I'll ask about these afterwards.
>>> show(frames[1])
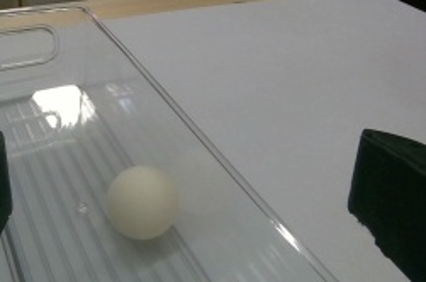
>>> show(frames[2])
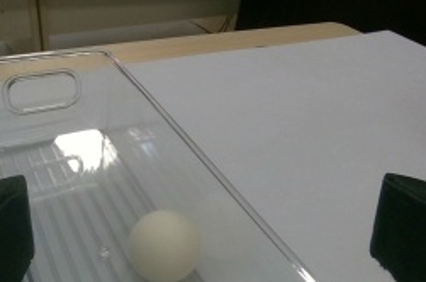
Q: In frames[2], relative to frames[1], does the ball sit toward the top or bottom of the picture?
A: Bottom
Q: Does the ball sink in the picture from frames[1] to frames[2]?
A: Yes
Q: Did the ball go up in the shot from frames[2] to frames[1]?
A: Yes
